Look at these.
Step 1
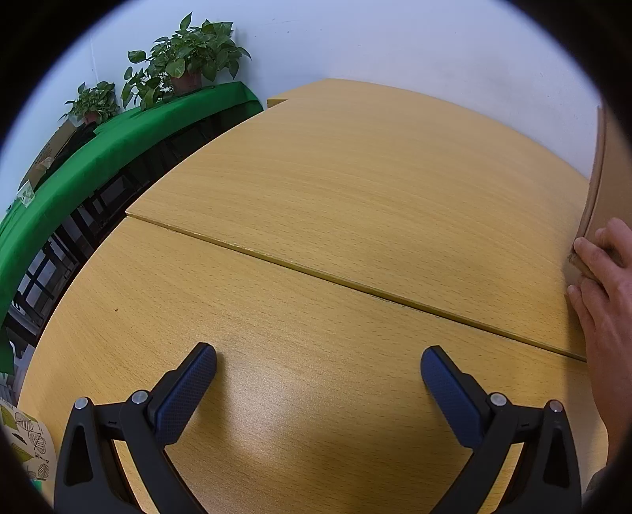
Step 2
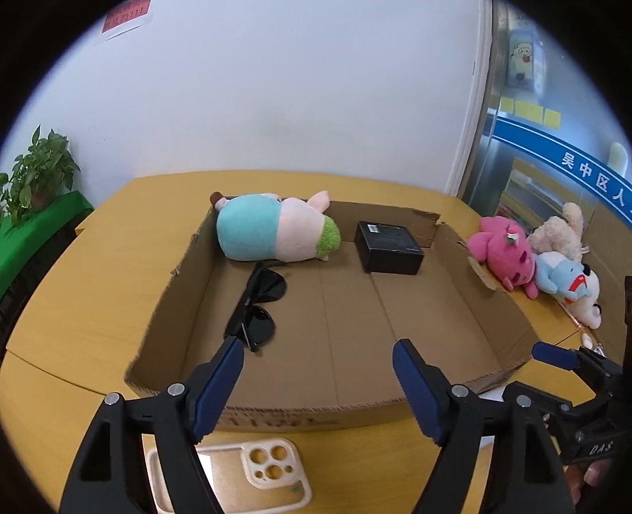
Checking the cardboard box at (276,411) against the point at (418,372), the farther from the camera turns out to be the cardboard box at (276,411).
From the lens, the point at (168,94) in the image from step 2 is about 532 mm away.
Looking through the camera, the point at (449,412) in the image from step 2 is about 62 mm away.
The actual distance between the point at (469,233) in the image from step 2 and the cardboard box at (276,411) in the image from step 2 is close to 725 mm.
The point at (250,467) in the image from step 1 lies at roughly 81 mm from the camera.
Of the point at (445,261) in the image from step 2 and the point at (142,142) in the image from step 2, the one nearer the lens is the point at (445,261) in the image from step 2.
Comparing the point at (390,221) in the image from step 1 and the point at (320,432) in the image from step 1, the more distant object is the point at (390,221) in the image from step 1.
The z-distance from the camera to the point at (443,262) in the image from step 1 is 151 mm.
